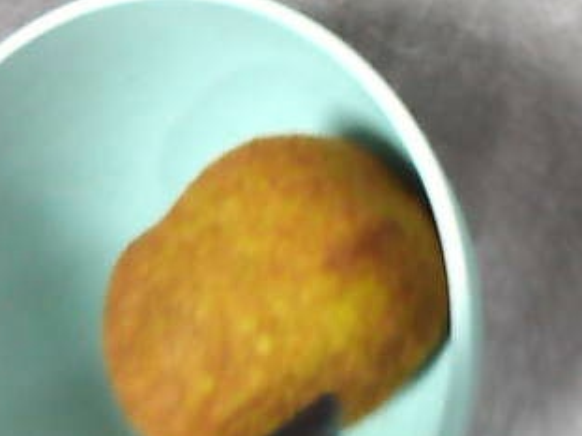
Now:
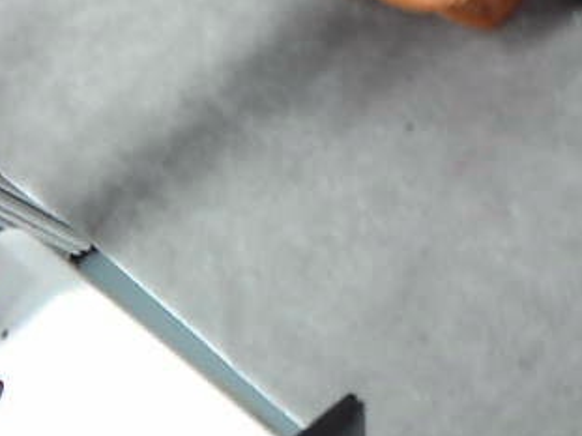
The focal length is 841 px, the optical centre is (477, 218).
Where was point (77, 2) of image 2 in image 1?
out of view
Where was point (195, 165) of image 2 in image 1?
out of view
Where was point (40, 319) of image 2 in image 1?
out of view
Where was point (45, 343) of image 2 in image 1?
out of view
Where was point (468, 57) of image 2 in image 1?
out of view
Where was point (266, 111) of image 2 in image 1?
out of view
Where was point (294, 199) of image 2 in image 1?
out of view
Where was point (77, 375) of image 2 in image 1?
out of view
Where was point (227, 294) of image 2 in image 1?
out of view
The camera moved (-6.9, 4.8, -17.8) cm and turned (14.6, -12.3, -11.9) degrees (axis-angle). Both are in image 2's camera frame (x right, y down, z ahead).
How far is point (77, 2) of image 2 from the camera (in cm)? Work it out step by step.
Same point in image 1: out of view, so can't triangulate
Estimated depth: about 64.0 cm
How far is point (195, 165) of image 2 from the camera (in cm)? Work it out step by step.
Same point in image 1: out of view, so can't triangulate
Estimated depth: about 50.2 cm
